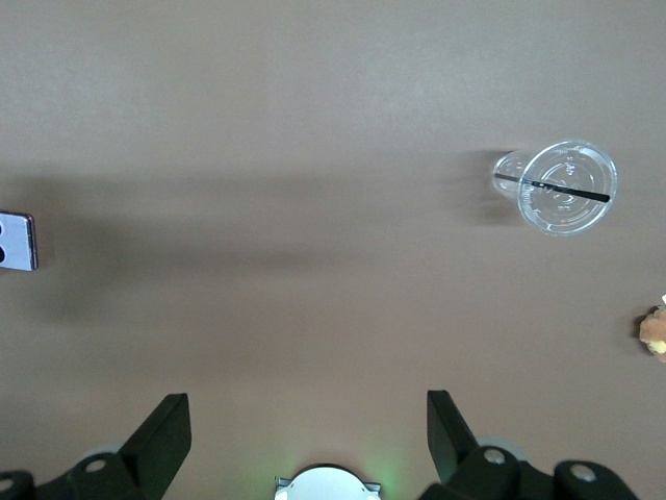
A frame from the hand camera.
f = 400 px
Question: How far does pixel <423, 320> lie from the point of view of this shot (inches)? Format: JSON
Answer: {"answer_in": 23.9}

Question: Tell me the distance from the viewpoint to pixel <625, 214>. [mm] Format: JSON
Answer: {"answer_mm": 545}

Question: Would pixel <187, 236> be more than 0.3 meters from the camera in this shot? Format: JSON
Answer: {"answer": true}

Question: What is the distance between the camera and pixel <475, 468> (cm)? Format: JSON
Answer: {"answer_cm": 10.0}

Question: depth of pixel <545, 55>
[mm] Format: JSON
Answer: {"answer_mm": 494}

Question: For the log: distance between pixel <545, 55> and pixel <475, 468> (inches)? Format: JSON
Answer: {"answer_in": 21.4}

